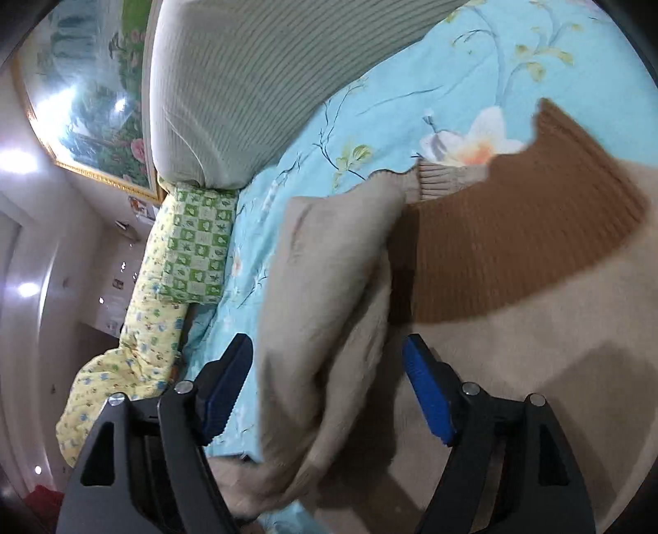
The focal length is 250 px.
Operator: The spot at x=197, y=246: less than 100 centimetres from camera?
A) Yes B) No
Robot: A
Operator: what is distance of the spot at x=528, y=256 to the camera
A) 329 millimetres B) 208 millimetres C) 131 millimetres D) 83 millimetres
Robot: D
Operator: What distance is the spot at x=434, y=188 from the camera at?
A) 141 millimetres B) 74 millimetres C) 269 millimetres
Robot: A
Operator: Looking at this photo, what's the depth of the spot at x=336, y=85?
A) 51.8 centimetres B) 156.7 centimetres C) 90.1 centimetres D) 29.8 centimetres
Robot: D
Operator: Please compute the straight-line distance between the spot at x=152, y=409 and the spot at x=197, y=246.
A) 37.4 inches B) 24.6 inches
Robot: B
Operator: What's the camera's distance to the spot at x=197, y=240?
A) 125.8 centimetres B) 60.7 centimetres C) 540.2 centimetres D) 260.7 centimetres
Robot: B
